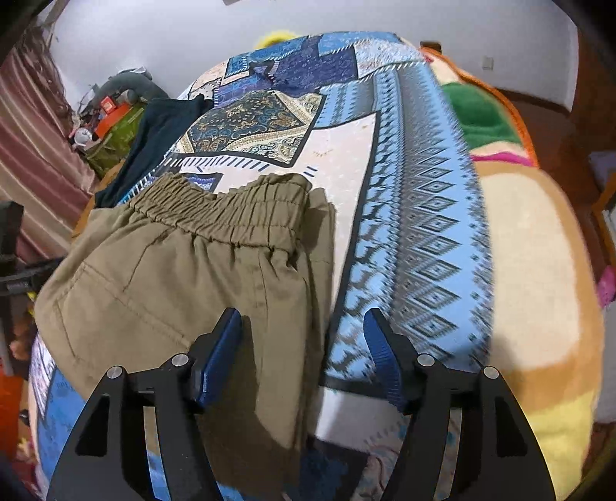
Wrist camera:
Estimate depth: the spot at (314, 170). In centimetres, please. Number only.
23.2

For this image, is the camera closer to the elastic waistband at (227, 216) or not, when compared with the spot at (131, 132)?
yes

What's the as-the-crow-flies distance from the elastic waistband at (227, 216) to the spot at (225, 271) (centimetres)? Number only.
4.1

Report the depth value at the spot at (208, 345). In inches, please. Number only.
3.3

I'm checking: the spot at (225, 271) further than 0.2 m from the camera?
no

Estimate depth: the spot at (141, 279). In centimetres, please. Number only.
12.9

